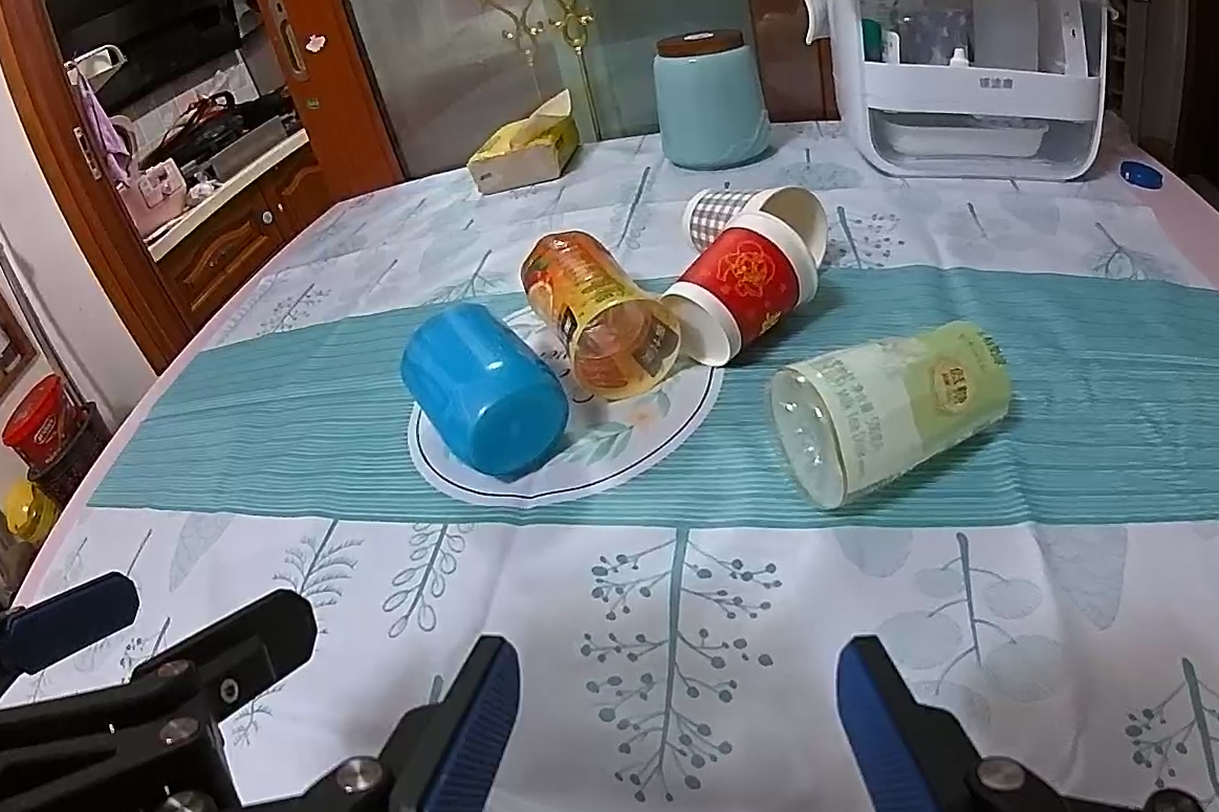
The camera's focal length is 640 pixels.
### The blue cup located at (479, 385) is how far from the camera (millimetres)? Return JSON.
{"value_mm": 313}

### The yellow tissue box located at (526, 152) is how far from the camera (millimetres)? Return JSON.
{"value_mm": 624}

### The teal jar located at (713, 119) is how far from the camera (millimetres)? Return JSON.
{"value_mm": 552}

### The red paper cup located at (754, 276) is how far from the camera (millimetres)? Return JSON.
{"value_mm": 343}

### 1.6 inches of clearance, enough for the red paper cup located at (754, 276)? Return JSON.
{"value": false}

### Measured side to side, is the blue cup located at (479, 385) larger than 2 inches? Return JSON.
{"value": true}

